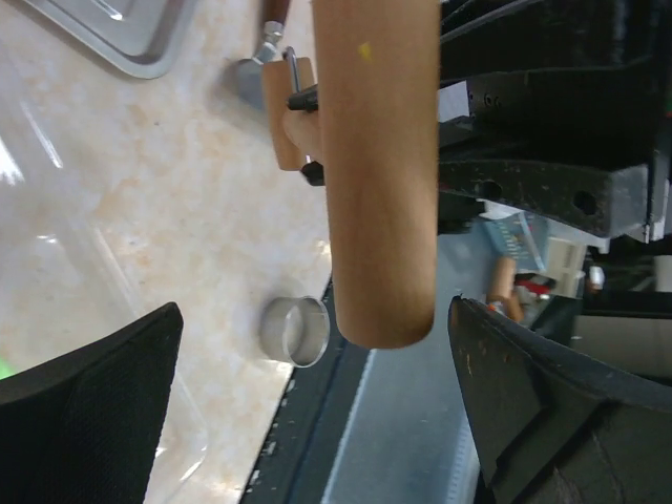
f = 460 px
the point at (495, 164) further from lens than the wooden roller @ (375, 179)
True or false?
True.
